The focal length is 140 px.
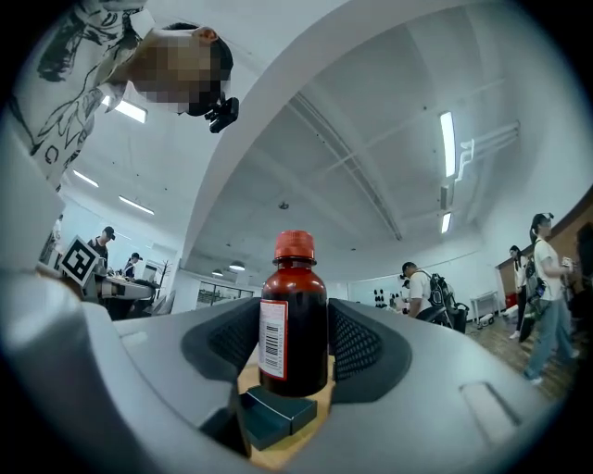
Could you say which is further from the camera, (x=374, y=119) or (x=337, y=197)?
(x=337, y=197)

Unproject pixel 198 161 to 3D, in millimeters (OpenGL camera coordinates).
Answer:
(-2141, 1551, -2498)

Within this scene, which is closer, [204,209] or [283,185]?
[204,209]

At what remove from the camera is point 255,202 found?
11.645ft

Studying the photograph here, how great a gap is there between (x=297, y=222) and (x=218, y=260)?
5.492 meters

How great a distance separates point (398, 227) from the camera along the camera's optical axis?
4.132 meters

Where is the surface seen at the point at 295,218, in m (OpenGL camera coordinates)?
(-0.048, 0.403, -4.157)

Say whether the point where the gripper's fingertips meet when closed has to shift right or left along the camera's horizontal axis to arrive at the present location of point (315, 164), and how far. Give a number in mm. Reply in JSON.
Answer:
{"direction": "right", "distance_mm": 368}

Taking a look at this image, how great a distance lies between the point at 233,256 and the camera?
675.8 cm

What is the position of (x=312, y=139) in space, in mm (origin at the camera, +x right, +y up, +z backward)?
(265, 1547, -2064)

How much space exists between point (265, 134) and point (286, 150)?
0.462 meters

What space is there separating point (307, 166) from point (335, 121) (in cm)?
101.0

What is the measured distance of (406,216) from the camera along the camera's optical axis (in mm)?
3526

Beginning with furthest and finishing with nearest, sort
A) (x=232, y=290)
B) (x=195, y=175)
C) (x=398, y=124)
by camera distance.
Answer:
(x=232, y=290)
(x=195, y=175)
(x=398, y=124)

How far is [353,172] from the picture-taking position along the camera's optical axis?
2.438m

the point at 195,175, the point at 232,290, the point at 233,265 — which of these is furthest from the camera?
the point at 232,290

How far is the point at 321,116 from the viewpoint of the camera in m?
1.600

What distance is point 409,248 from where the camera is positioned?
446.4 centimetres

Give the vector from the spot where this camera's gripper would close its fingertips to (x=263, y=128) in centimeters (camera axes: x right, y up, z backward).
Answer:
(-20.9, 73.5, -67.1)

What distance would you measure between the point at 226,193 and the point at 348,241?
4615 millimetres

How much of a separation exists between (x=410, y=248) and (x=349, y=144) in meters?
4.669

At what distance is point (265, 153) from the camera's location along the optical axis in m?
2.322

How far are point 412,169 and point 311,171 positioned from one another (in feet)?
6.839

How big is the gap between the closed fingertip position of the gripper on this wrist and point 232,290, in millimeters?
9464

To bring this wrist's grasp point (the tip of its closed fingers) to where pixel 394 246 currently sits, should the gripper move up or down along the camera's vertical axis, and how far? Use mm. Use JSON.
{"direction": "down", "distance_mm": 519}

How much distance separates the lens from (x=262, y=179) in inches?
113.11

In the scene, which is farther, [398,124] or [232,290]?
[232,290]
